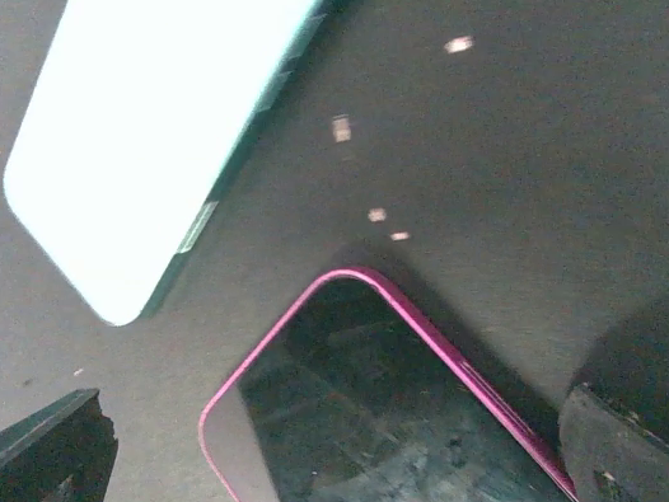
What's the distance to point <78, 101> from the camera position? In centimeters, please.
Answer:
Depth: 14.1 cm.
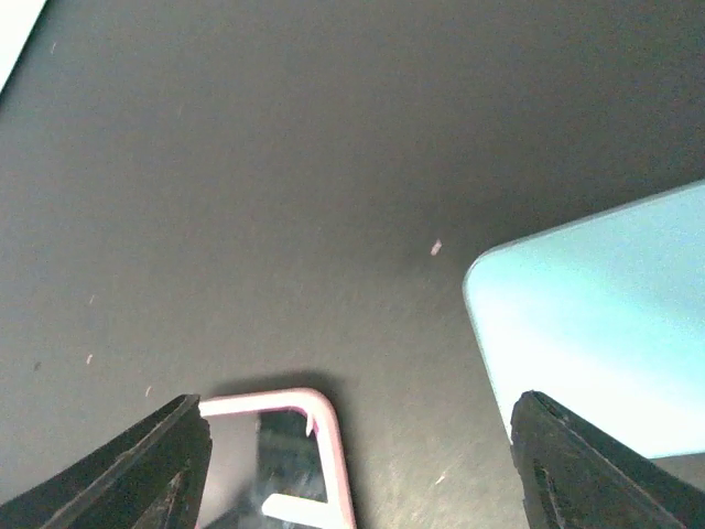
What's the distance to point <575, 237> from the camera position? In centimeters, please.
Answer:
Depth: 13.3 cm.
